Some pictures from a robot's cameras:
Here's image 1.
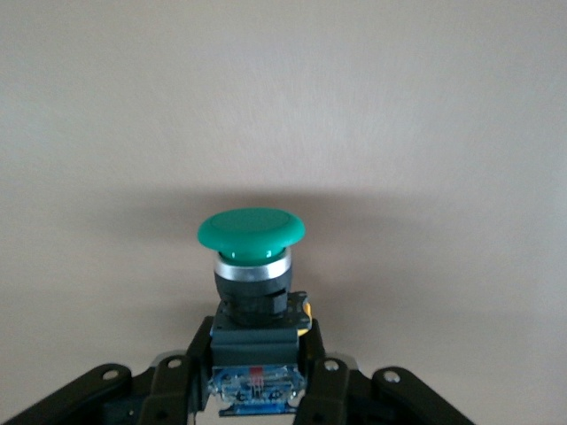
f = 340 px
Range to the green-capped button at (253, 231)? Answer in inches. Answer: 4.8
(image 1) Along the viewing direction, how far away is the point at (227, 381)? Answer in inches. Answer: 5.0
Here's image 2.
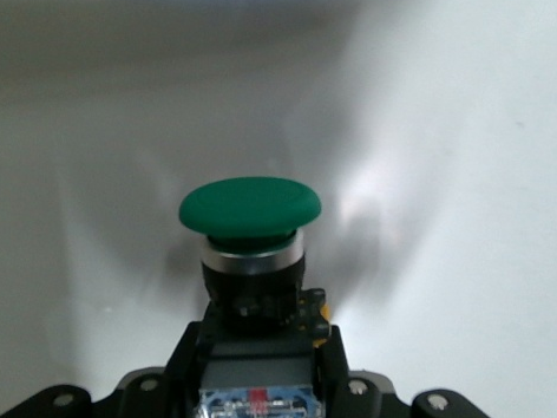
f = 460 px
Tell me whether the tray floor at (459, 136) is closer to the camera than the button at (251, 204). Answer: no
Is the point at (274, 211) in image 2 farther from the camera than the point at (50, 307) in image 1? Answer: no
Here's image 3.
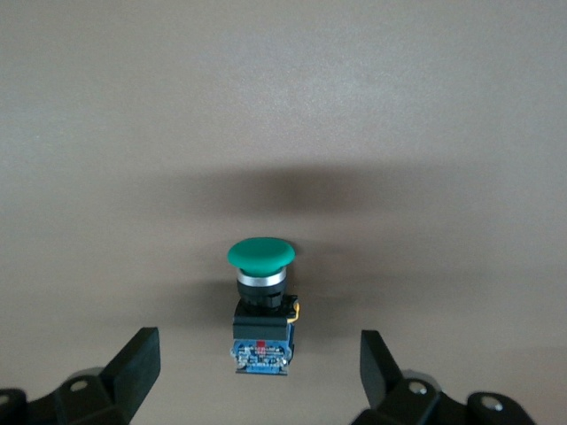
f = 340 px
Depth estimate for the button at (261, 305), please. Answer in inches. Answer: 7.7
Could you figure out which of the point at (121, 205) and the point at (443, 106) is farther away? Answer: point at (121, 205)
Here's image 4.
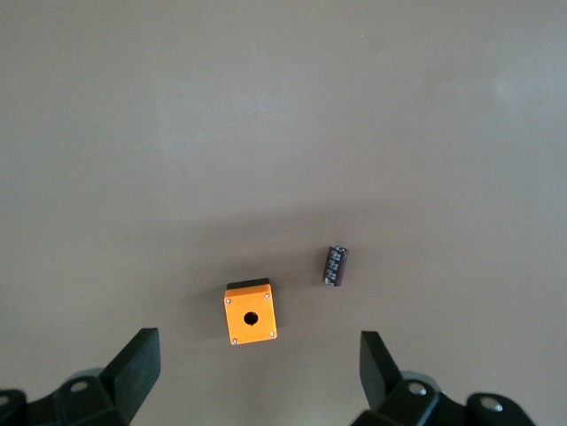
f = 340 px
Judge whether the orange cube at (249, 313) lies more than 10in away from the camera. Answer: yes
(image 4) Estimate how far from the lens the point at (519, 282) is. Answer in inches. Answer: 24.6
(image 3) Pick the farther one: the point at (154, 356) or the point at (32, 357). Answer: point at (32, 357)
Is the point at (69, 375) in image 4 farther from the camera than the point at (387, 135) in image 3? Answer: yes
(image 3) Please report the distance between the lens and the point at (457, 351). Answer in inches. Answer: 8.6
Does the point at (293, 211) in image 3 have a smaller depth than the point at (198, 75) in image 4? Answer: yes
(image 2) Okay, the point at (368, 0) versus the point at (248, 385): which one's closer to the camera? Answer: point at (248, 385)
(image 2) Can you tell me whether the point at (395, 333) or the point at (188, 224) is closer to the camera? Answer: point at (188, 224)
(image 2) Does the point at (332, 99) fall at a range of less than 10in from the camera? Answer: yes
